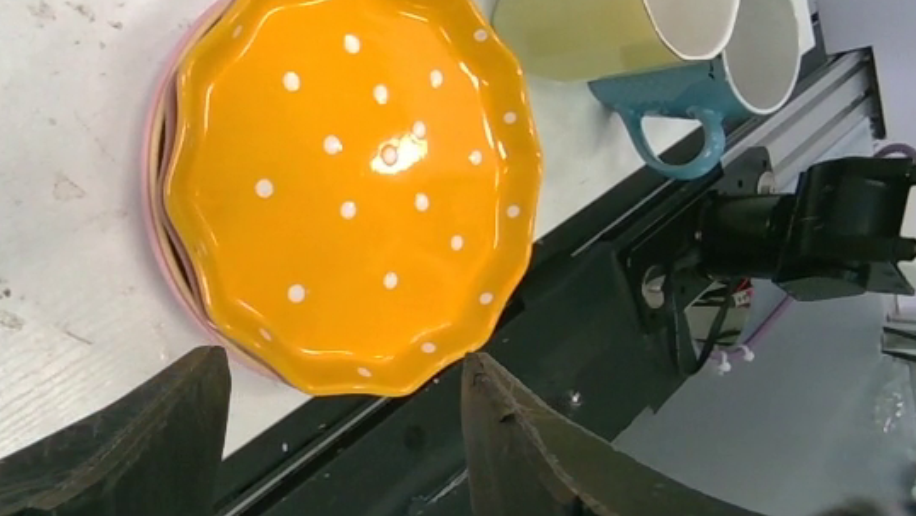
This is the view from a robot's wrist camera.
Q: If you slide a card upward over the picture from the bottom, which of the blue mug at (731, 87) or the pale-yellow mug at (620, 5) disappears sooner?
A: the blue mug
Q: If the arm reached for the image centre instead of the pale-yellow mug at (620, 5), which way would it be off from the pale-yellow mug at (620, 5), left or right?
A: left
